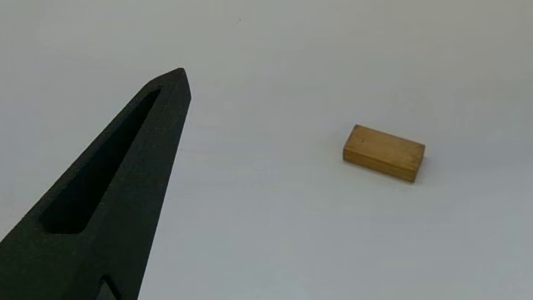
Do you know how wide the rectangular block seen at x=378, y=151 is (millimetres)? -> 28 millimetres
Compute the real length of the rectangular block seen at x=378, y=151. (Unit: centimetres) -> 5.6 centimetres
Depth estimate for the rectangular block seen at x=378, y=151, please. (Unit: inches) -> 14.0 inches
